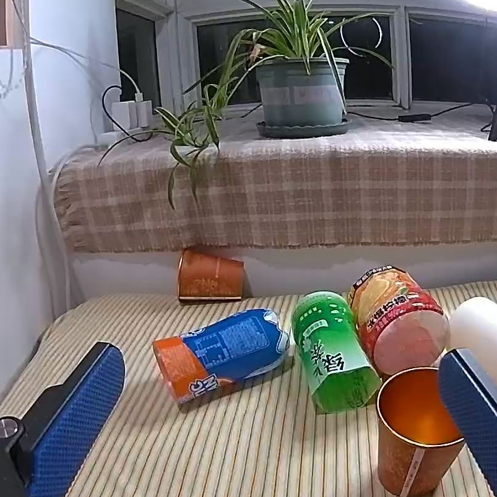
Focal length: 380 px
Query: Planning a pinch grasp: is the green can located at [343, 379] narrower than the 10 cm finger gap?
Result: Yes.
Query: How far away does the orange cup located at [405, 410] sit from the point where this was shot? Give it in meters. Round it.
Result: 0.24 m.
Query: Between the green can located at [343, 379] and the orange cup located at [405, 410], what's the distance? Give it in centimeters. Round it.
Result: 6 cm.
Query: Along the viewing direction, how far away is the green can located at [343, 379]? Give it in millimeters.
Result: 294 mm.
